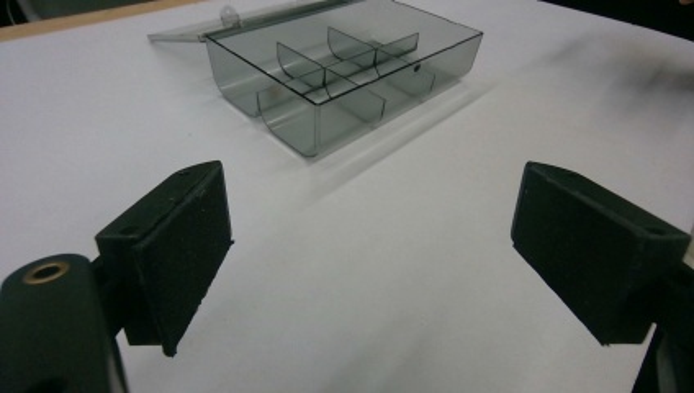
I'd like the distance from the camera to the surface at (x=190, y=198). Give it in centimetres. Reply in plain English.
The surface at (x=190, y=198) is at a depth of 7.9 centimetres.

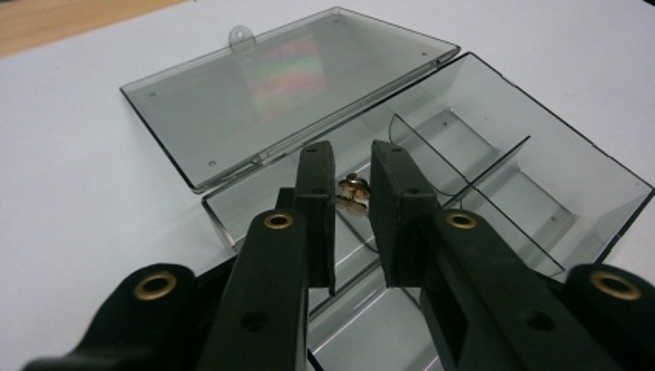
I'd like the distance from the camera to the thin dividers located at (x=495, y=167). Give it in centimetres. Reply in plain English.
The thin dividers located at (x=495, y=167) is at a depth of 21.0 centimetres.

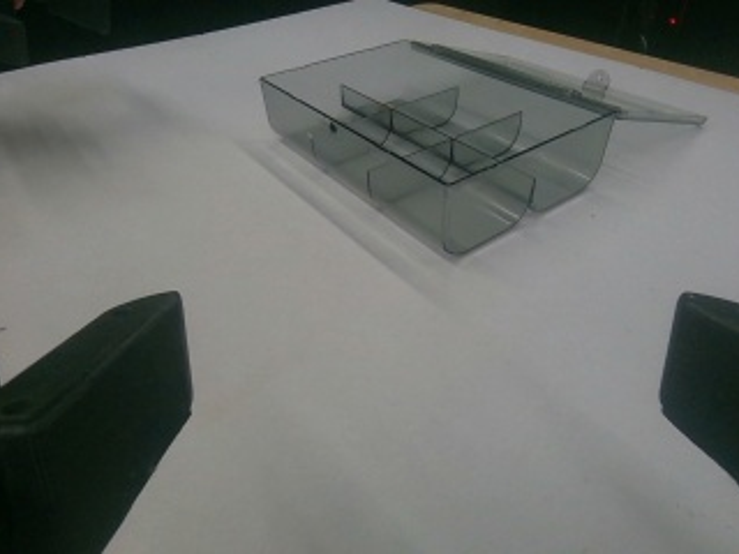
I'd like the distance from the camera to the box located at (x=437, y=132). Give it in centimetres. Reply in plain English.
The box located at (x=437, y=132) is at a depth of 34.3 centimetres.

